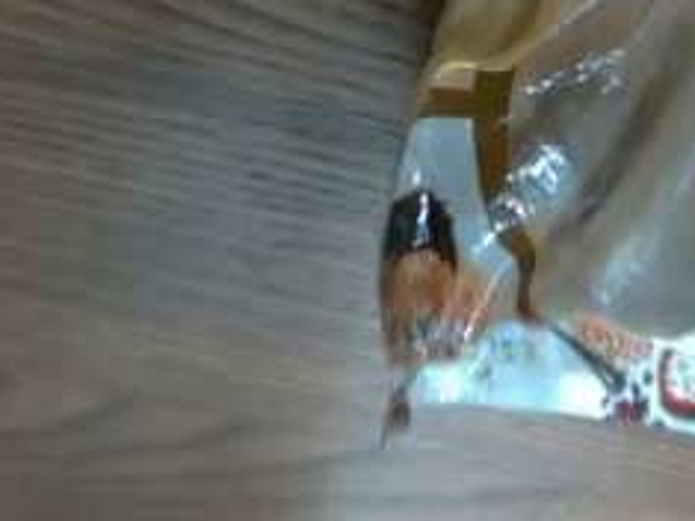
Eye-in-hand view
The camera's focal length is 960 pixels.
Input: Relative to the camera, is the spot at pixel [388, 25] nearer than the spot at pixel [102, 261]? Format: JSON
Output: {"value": true}
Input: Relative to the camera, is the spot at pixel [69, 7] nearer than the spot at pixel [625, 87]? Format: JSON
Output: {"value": false}
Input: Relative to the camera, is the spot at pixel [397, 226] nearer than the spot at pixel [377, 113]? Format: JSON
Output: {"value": true}
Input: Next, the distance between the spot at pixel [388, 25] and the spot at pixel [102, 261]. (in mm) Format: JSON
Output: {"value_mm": 85}
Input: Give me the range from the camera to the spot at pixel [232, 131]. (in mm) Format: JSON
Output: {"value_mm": 188}
